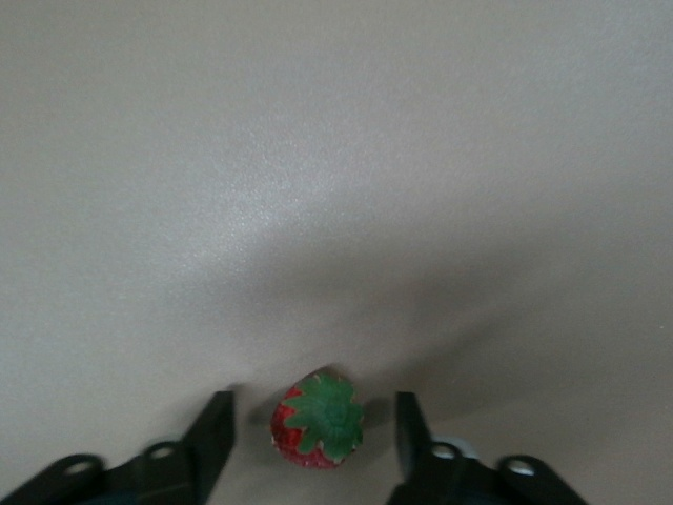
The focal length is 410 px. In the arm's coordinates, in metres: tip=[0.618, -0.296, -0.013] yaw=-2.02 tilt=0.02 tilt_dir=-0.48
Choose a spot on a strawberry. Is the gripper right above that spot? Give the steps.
Strawberry: at (317, 420)
Where the gripper would land: (314, 411)
Gap right in the picture ≈ 0.002 m
Gap up in the picture ≈ 0.007 m (as if seen from straight overhead; perspective puts the point's pixel below the landing spot)
Picture right, in the arm's axes = (cos(yaw), sin(yaw)) = (cos(-2.02), sin(-2.02)) = (-0.434, -0.901)
Picture up, in the arm's axes = (-sin(yaw), cos(yaw)) = (0.901, -0.434)
Move = gap right × picture right + gap up × picture up = 0.002 × (-0.434, -0.901) + 0.007 × (0.901, -0.434) = (0.005, -0.005) m
Target = tip + move = (0.618, -0.296) + (0.005, -0.005) = (0.623, -0.301) m
Distance to move = √(0.005² + (-0.005)²) = 0.007 m
Lined up (within 0.02 m)? 0.007 < 0.02, so yes
